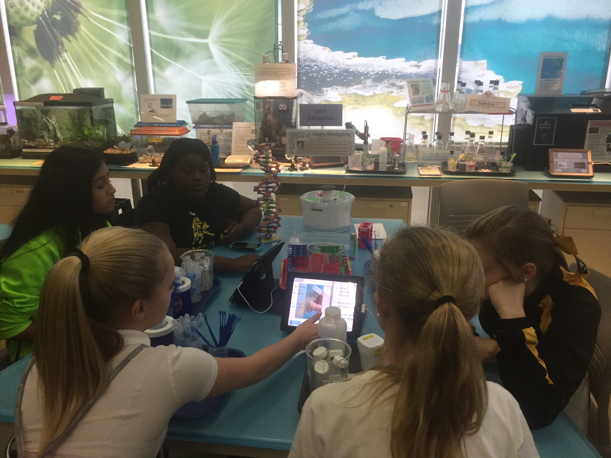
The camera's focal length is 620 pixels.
[request] wondering how long the tablet on stand at back counter at [324, 298] is
I need it in metres.
[reply] approximately 0.23m
[request] What is the maximum extent of the orange lid container at [161, 131]? I need it in metres.
[reply] approximately 0.33m
[request] Is the clear plastic beaker at [327, 363]'s width under 0.3m? Write 1 for yes and 0 for no.
[reply] 1
[request] Please estimate the real-world length of the tray with supplies at [478, 170], taking its longest visible dimension. I need it in metres.
[reply] approximately 0.39m
